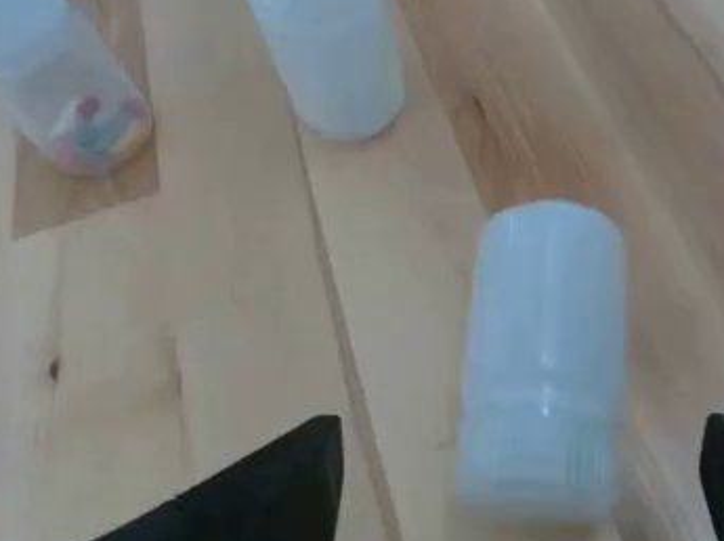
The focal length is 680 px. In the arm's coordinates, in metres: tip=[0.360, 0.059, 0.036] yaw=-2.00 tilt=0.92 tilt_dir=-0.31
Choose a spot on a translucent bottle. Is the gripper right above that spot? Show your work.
Translucent bottle: at (542, 357)
Going straight down, the gripper lands at: (539, 494)
Gap right in the image ≈ 0.003 m
Gap up in the image ≈ 0.023 m
Image right, in the arm's axes = (cos(yaw), sin(yaw)) = (cos(-2.00), sin(-2.00)) = (-0.416, -0.909)
Image up, in the arm's axes = (-sin(yaw), cos(yaw)) = (0.909, -0.416)
Move = gap right × image right + gap up × image up = 0.003 × (-0.416, -0.909) + 0.023 × (0.909, -0.416) = (0.020, -0.012) m
New position = tip + move = (0.360, 0.059) + (0.020, -0.012) = (0.380, 0.047) m
Length of the move = √(0.020² + (-0.012)²) = 0.023 m
Lined up (within 0.02 m)? 0.023 ≥ 0.02, so no
